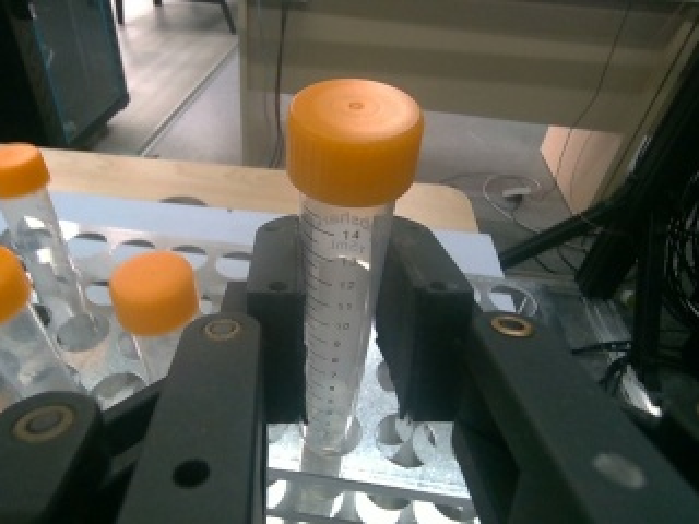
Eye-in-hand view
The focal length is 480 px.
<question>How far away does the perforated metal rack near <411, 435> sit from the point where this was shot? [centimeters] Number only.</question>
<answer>15.0</answer>
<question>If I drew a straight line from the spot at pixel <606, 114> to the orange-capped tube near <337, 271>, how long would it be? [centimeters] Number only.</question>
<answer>151.2</answer>
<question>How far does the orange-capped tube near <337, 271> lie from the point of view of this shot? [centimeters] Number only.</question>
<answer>8.6</answer>
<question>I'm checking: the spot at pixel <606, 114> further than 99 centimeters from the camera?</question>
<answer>yes</answer>
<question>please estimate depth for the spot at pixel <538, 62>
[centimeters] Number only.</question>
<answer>129.5</answer>
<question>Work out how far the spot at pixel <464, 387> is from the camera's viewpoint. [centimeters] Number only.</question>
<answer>8.4</answer>
